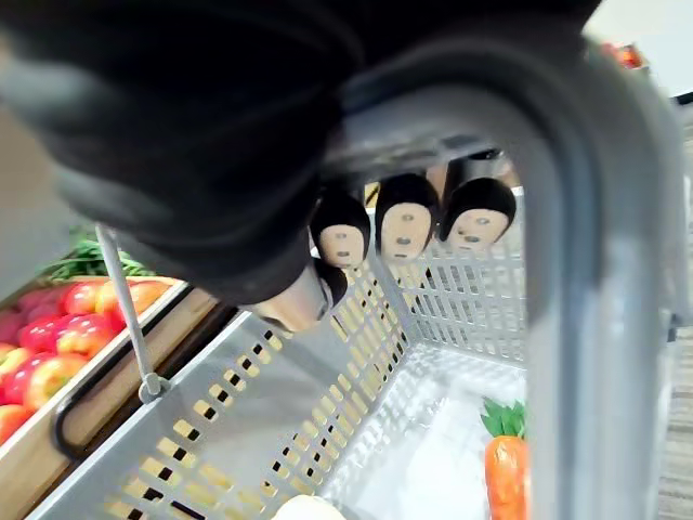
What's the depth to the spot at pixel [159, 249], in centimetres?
About 6.3 centimetres.
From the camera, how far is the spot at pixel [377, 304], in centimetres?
It's about 35.2 centimetres away.
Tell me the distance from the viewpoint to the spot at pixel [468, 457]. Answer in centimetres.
29.2 centimetres or so.
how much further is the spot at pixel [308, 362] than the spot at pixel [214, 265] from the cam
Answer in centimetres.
Something like 21.7 centimetres.
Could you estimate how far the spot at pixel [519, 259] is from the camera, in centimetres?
Approximately 25.6 centimetres.
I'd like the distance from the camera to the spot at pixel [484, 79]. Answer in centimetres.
Depth: 5.0 centimetres.
